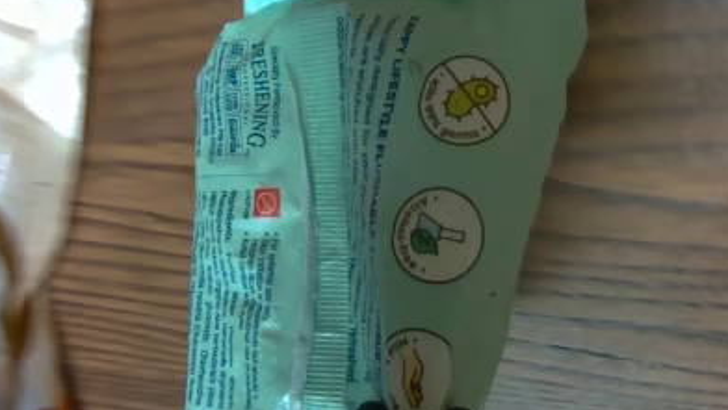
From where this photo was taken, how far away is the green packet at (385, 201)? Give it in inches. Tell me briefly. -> Depth: 3.3 in.
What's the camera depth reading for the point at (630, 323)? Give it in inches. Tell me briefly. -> 5.3 in from the camera.
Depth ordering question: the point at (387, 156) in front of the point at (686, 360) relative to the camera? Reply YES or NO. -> YES
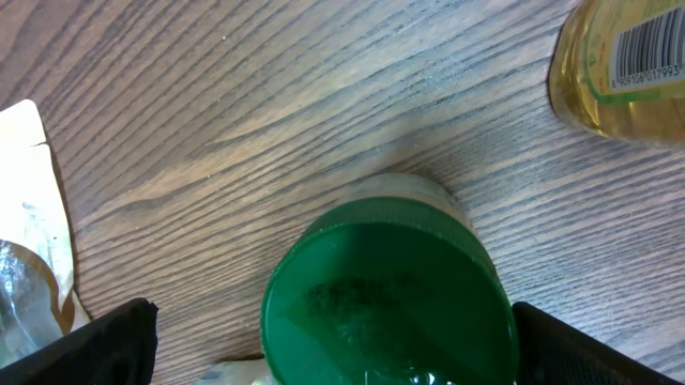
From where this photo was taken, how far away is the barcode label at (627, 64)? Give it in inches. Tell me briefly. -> Depth: 3.7 in.
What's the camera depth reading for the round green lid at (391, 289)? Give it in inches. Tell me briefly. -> 3.3 in from the camera.
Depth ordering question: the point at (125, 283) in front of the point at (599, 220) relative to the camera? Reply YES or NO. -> NO
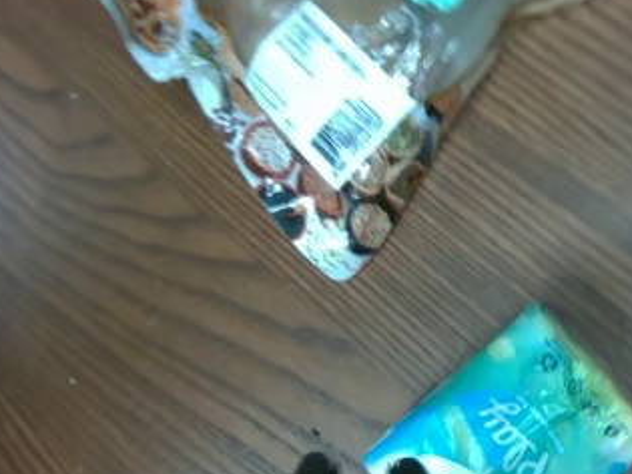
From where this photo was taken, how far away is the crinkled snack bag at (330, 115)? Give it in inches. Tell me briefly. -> Depth: 8.3 in.
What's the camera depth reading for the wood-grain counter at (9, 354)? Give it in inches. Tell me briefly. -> 12.0 in from the camera.
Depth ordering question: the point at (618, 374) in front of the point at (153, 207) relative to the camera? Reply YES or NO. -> YES
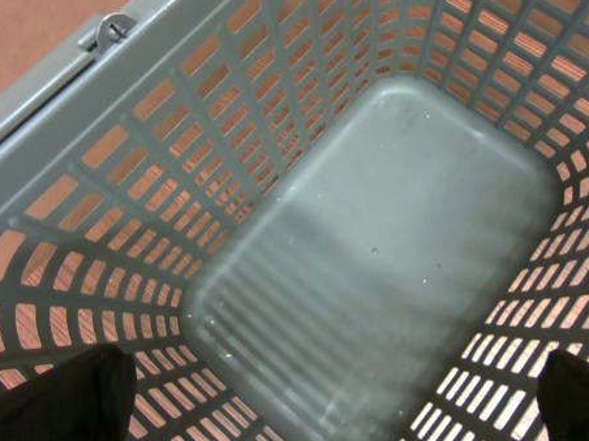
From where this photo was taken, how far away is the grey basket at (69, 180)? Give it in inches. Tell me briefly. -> Depth: 7.7 in.
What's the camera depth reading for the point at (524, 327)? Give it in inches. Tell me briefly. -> 10.6 in from the camera.
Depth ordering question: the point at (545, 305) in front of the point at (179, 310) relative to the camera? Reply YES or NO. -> YES
